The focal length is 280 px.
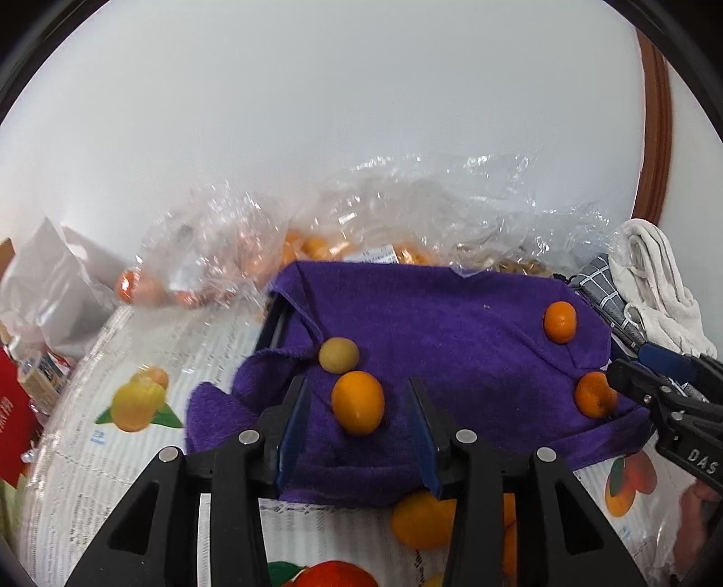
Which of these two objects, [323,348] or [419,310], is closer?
[323,348]

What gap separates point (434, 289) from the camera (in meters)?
0.275

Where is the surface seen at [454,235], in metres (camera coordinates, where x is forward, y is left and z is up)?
(0.300, -0.112, 0.091)

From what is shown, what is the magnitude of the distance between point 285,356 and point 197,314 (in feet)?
0.453

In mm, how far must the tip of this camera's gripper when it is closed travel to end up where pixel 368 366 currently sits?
74

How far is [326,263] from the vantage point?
0.877 ft

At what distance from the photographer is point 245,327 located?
0.237 meters

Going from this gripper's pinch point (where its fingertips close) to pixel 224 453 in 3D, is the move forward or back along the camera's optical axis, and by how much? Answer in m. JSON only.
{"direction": "back", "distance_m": 0.065}

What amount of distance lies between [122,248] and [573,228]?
670 millimetres

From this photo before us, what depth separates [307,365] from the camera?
0.644 ft

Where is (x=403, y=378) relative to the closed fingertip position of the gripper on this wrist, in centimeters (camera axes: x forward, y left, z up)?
(6.5, -3.3, -1.2)

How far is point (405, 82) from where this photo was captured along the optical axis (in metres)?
0.251

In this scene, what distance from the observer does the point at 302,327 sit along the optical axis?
0.216 metres

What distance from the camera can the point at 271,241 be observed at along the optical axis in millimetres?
267

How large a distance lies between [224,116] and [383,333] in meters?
0.325

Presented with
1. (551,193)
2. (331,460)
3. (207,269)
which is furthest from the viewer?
(551,193)

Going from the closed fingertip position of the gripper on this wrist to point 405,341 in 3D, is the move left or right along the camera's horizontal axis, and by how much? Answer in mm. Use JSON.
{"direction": "right", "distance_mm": 40}

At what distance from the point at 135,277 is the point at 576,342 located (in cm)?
48.5

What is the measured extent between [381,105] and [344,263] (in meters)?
0.211

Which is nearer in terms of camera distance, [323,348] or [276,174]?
[323,348]

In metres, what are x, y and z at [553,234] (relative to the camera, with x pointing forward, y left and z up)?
(0.268, -0.239, 0.097)

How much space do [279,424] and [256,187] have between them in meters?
0.325

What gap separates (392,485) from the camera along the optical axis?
4.30 inches

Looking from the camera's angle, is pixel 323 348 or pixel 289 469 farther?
pixel 323 348

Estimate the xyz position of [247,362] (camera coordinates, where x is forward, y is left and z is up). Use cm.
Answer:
(15.4, 6.5, -2.9)

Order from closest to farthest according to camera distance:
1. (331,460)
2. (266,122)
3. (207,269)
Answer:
(331,460), (207,269), (266,122)

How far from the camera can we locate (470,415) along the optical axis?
170mm
